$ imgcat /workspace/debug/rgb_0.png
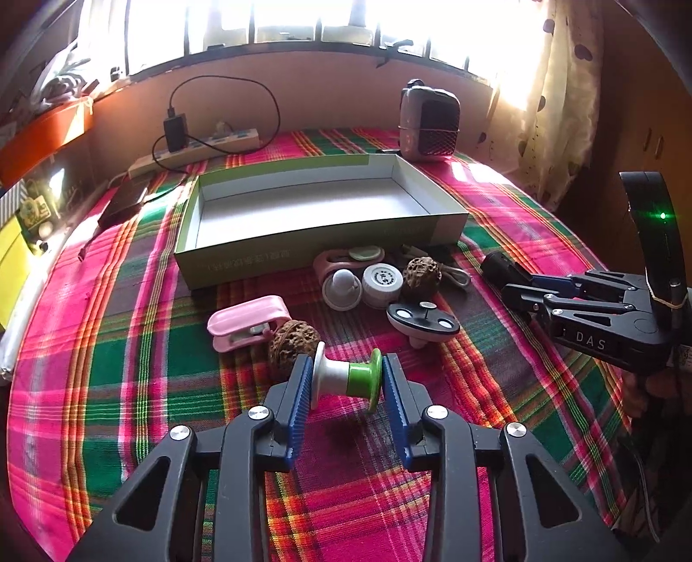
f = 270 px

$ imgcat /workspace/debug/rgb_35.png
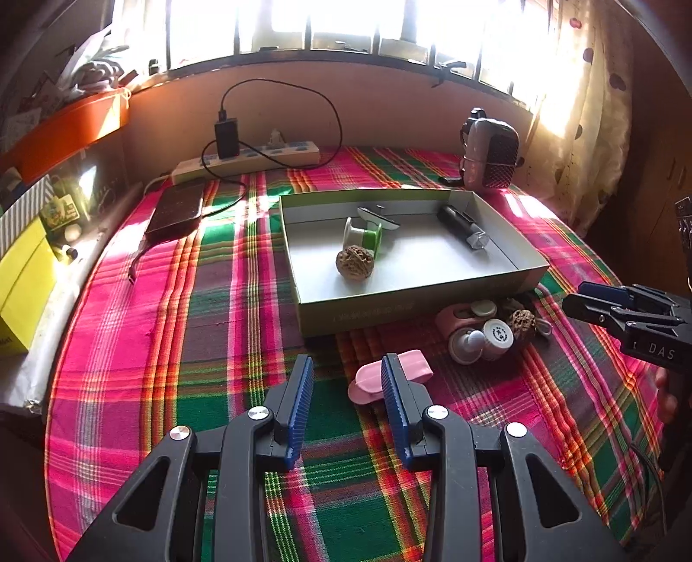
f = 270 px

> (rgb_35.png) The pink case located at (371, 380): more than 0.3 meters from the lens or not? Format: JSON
{"answer": false}
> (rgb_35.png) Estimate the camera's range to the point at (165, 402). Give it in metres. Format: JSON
{"answer_m": 0.134}
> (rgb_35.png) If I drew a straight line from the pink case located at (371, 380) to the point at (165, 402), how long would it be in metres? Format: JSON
{"answer_m": 0.133}
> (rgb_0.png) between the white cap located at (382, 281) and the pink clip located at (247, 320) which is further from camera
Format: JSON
{"answer": "white cap"}
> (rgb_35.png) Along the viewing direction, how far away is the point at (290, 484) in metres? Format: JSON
{"answer_m": 0.113}
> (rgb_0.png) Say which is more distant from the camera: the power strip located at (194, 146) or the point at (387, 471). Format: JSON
{"answer": "power strip located at (194, 146)"}
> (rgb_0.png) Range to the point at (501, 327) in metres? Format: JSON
{"answer_m": 0.174}
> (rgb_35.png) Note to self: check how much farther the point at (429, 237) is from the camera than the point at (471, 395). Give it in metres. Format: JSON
{"answer_m": 0.119}
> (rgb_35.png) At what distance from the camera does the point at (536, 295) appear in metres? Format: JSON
{"answer_m": 0.226}
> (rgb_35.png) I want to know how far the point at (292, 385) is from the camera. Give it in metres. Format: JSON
{"answer_m": 0.095}
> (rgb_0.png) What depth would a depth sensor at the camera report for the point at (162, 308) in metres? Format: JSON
{"answer_m": 0.164}
